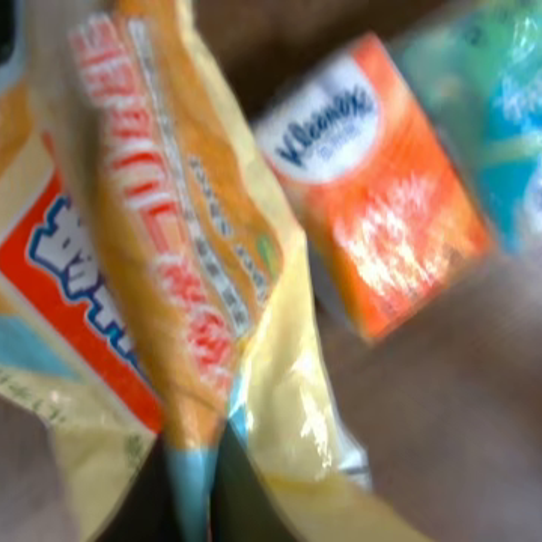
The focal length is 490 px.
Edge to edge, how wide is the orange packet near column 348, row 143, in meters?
0.045m
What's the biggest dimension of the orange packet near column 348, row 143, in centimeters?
7.4cm
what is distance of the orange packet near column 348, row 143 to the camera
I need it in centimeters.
13.2cm
